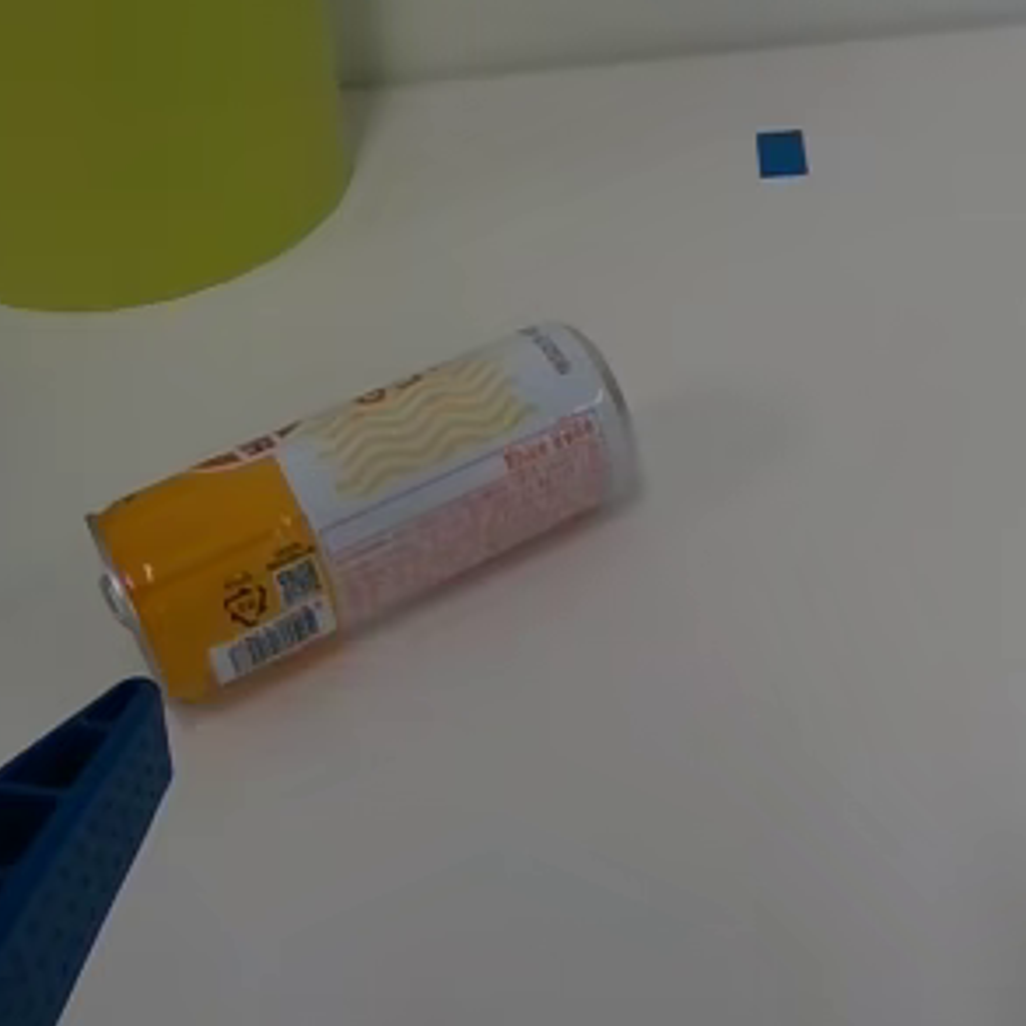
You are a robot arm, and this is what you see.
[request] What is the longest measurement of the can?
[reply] ~13.1 centimeters
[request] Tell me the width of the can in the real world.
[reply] ~5.2 centimeters
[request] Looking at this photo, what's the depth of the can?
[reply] ~33.4 centimeters
